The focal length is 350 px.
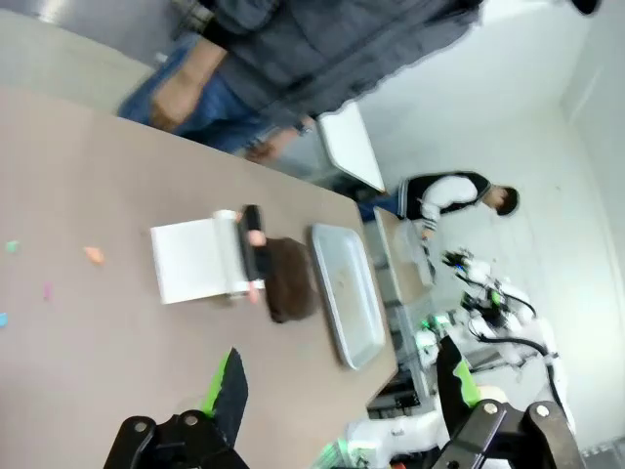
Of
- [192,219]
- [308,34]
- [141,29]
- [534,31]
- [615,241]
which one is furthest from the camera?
[615,241]

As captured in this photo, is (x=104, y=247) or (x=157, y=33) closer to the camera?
(x=104, y=247)

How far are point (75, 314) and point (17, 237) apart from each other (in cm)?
10.3

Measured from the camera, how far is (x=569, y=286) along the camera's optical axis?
2889mm

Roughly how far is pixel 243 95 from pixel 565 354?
3.756 meters

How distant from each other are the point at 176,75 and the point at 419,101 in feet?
8.768

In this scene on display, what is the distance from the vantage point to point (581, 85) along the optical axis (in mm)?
2292

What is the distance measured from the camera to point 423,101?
287.5 cm

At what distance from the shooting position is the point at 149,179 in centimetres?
46.1

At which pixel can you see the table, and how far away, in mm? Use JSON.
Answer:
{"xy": [79, 195], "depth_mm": 353}

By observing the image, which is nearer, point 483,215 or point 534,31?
point 534,31

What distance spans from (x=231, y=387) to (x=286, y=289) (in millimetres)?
548

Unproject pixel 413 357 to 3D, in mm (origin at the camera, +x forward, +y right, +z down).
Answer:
(1940, 591, 682)

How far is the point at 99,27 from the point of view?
1238mm

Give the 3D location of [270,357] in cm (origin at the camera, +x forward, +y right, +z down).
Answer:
(57.7, -7.2, 19.8)

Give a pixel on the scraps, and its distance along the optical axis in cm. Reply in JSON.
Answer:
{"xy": [93, 256], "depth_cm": 35.1}

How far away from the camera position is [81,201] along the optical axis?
0.353 m

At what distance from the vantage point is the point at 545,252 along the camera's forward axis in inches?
120.43

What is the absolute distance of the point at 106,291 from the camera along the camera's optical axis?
0.355m
